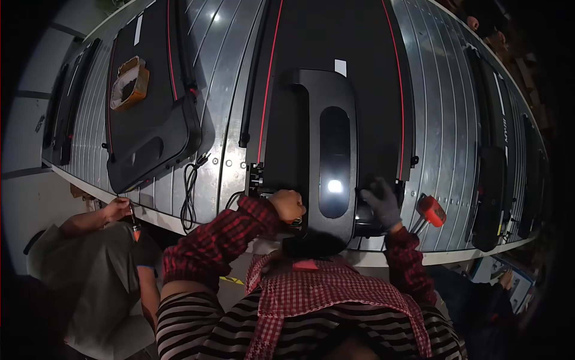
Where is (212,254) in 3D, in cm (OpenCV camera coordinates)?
(-12.0, 12.1, 28.4)

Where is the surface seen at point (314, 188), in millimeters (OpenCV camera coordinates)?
(73, 11, 428)

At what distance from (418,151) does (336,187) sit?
1.289 feet

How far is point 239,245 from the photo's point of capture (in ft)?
1.033

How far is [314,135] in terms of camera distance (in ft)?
1.367

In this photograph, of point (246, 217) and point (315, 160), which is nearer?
point (246, 217)

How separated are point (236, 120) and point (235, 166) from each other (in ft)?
0.496

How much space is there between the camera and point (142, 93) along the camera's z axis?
44.7 cm

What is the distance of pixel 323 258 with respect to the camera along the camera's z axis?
1.521 feet

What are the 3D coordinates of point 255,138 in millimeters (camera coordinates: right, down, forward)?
(-73, -124, 487)

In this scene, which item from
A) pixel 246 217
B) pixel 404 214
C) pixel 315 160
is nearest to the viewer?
pixel 246 217

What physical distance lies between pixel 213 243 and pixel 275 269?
220 mm

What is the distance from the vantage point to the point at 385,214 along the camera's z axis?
36.4cm

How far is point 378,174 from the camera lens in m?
0.450

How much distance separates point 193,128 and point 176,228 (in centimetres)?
40.5

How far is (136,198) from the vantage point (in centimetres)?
61.7

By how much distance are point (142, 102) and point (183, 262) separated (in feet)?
2.003

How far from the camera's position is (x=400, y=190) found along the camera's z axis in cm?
46.7

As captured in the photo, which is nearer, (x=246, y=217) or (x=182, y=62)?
(x=246, y=217)

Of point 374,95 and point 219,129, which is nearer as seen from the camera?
point 374,95

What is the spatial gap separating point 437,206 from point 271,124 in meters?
0.617

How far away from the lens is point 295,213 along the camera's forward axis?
371 millimetres

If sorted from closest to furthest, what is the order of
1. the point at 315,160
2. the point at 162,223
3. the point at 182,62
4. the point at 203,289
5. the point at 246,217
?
the point at 203,289 → the point at 246,217 → the point at 315,160 → the point at 182,62 → the point at 162,223
